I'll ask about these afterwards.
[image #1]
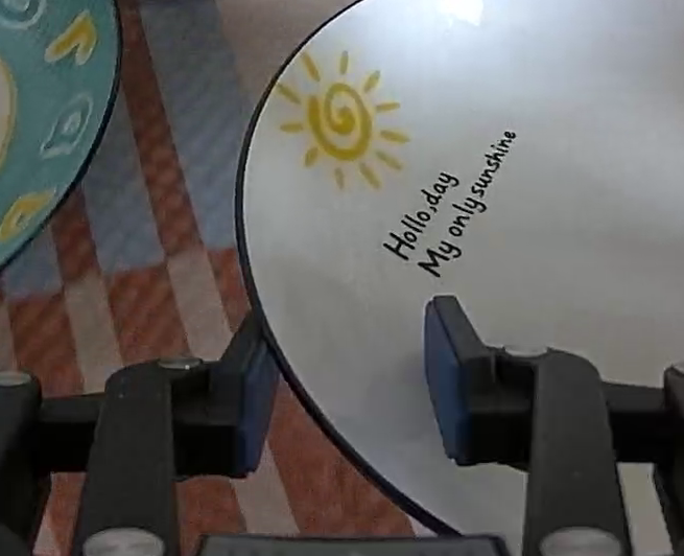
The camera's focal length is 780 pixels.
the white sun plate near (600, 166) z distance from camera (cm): 20.4
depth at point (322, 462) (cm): 22.1
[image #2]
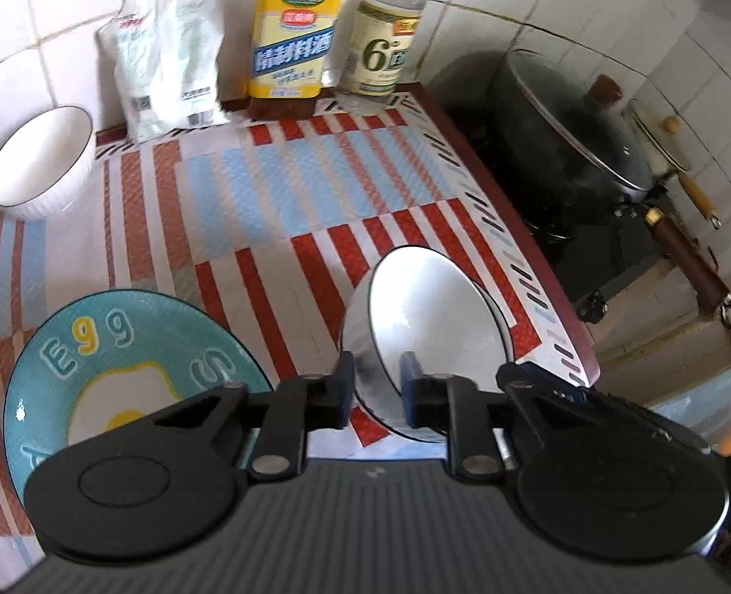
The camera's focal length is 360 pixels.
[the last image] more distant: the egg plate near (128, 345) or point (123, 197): point (123, 197)
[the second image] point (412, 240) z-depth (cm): 31.6
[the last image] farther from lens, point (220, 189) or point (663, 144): point (663, 144)
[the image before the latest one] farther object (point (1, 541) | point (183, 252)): point (183, 252)
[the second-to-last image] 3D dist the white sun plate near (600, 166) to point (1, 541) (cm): 18.3
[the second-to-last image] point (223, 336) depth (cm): 23.4
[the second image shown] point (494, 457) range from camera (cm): 6.3
